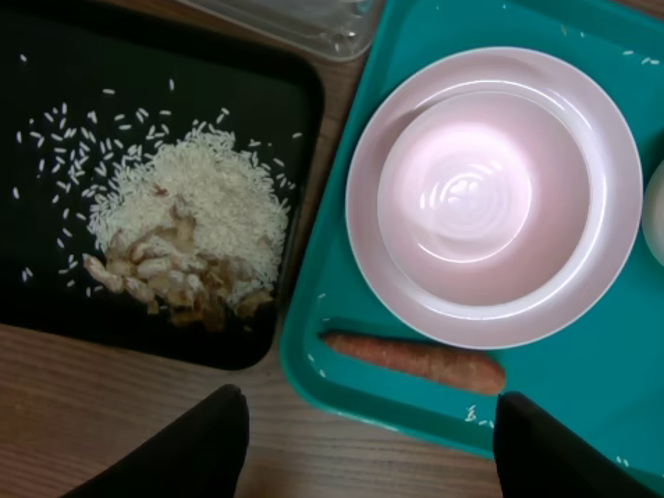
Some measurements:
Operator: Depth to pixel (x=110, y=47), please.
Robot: about 28.5 centimetres
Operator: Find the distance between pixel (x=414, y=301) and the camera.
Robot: about 29.2 centimetres
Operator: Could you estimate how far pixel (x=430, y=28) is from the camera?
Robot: about 27.5 centimetres
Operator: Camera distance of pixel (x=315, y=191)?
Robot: about 29.4 centimetres
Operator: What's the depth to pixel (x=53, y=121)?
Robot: about 29.3 centimetres
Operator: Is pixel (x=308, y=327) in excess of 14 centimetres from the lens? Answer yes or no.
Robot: yes
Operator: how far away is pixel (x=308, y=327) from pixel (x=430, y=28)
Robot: about 20.8 centimetres
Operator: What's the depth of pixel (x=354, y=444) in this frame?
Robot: about 32.5 centimetres
